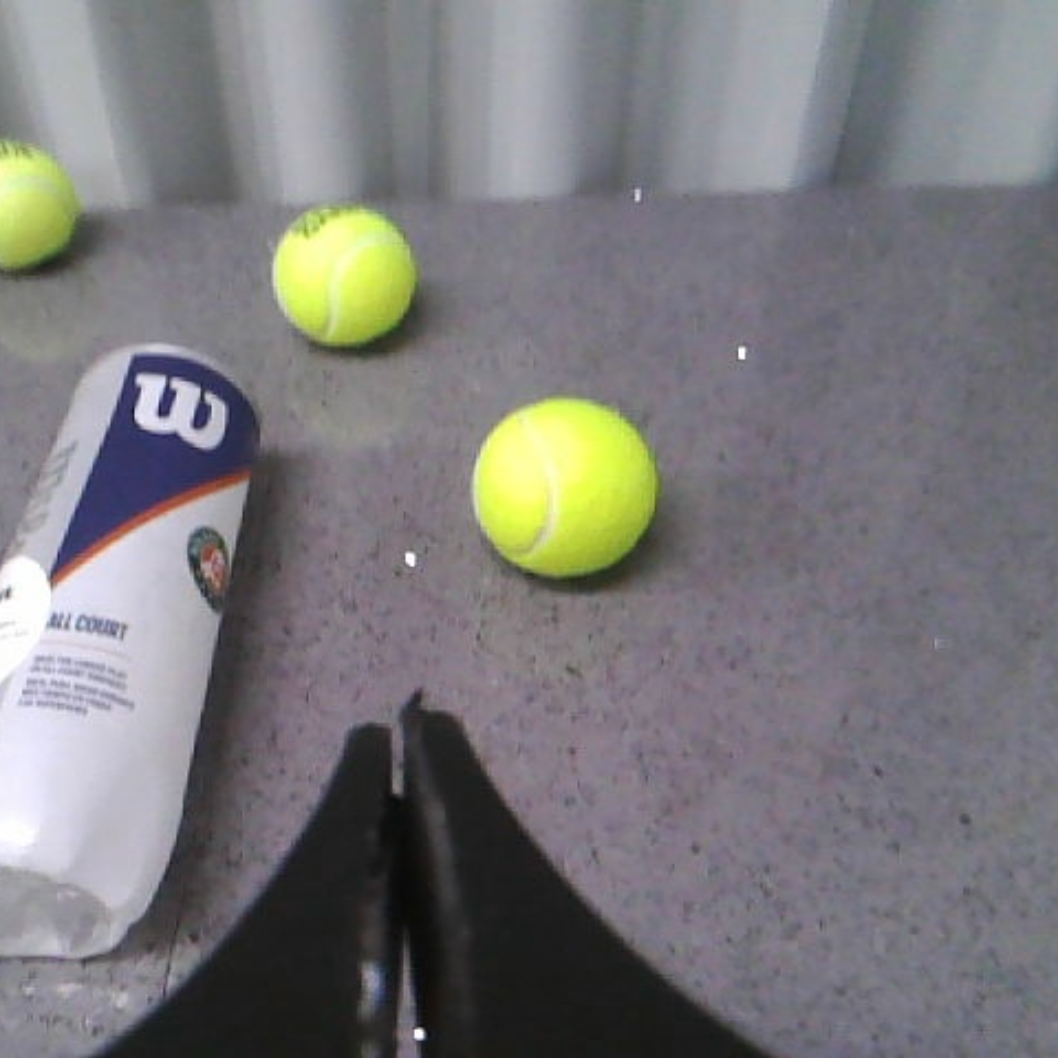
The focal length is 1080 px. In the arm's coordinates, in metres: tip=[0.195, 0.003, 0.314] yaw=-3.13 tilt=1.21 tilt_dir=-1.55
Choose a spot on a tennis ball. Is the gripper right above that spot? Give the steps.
Tennis ball: pixel (565, 472)
Spot straight below the gripper: below the image
Offset right in the image ≈ 0.052 m
Offset up in the image ≈ 0.219 m
Image right, in the arm's axes = (cos(yaw), sin(yaw)) = (cos(-3.13), sin(-3.13)) = (-1.000, -0.012)
Image up, in the arm's axes = (-sin(yaw), cos(yaw)) = (0.012, -1.000)
Move = offset right × image right + offset up × image up = 0.052 × (-1.000, -0.012) + 0.219 × (0.012, -1.000) = (-0.049, -0.220) m
Target = tip + move = (0.195, 0.003) + (-0.049, -0.220) = (0.146, -0.217) m
Distance to move = √((-0.049)² + (-0.220)²) = 0.225 m
Lined up (within 0.02 m)? 0.225 ≥ 0.02, so no
